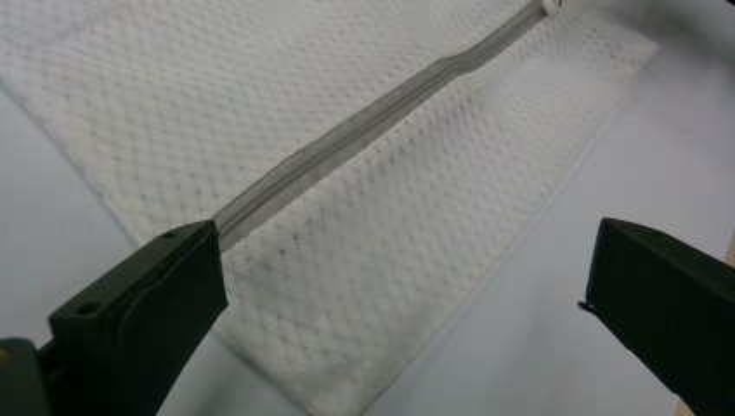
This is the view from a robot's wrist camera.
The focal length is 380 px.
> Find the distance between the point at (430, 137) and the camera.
170mm
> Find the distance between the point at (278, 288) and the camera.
127mm
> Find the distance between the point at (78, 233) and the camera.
125mm
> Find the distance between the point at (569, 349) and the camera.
142mm
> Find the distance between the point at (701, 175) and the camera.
206mm
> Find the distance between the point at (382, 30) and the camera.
200mm
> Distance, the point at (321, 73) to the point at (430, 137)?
60mm
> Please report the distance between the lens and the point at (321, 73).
177mm
